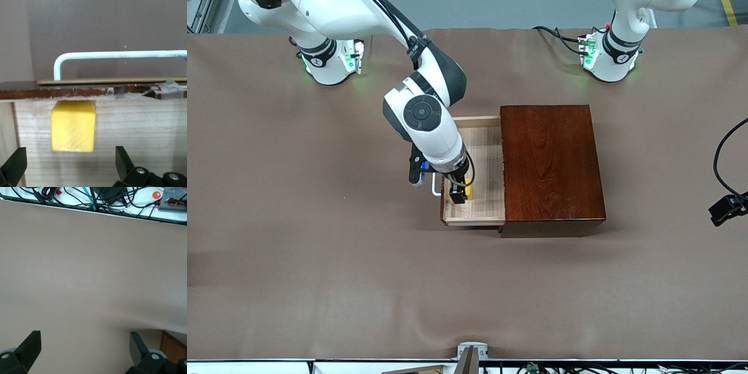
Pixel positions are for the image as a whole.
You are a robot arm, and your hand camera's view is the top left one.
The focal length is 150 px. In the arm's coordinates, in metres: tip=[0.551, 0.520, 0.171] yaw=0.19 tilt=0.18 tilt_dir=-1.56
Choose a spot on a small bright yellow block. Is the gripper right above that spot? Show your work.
Small bright yellow block: at (73, 127)
Where the gripper would land: (71, 148)
Error right in the picture ≈ 0.002 m
Error up in the picture ≈ 0.025 m
Picture right, in the arm's axes = (cos(yaw), sin(yaw)) = (cos(0.19), sin(0.19)) = (0.982, 0.189)
Picture up, in the arm's axes = (-sin(yaw), cos(yaw)) = (-0.189, 0.982)
Move = error right × picture right + error up × picture up = 0.002 × (0.982, 0.189) + 0.025 × (-0.189, 0.982) = (-0.003, 0.025) m
Goal = tip + move = (0.551, 0.520) + (-0.003, 0.025) = (0.548, 0.545) m
Distance to move = √((-0.003)² + 0.025²) = 0.025 m
Lined up (within 0.02 m)? 0.025 ≥ 0.02, so no
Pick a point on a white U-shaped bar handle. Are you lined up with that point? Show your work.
White U-shaped bar handle: at (127, 54)
Where the gripper would land: (71, 148)
Error right in the picture ≈ 0.061 m
Error up in the picture ≈ 0.098 m
Picture right, in the arm's axes = (cos(yaw), sin(yaw)) = (cos(0.19), sin(0.19)) = (0.982, 0.189)
Picture up, in the arm's axes = (-sin(yaw), cos(yaw)) = (-0.189, 0.982)
Move = error right × picture right + error up × picture up = 0.061 × (0.982, 0.189) + 0.098 × (-0.189, 0.982) = (0.041, 0.108) m
Goal = tip + move = (0.551, 0.520) + (0.041, 0.108) = (0.592, 0.628) m
Distance to move = √(0.041² + 0.108²) = 0.116 m
Lined up (within 0.02 m)? 0.116 ≥ 0.02, so no
